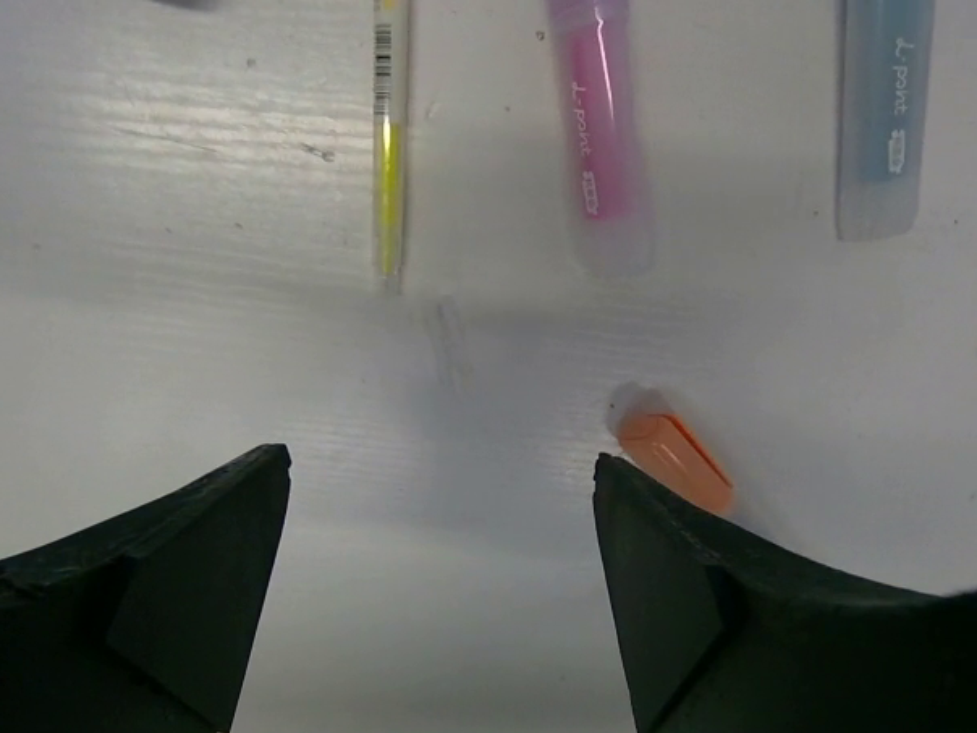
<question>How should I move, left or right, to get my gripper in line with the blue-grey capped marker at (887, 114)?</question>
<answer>Right</answer>
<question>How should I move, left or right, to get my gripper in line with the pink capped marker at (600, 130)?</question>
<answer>Right</answer>
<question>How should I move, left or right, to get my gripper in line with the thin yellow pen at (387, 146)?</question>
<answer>Left</answer>
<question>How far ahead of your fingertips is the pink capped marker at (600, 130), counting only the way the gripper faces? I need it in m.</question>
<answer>0.098 metres</answer>
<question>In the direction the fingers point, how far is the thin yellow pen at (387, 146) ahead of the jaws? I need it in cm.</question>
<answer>10.1 centimetres</answer>
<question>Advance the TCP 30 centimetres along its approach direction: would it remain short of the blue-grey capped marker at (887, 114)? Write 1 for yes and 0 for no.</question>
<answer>0</answer>
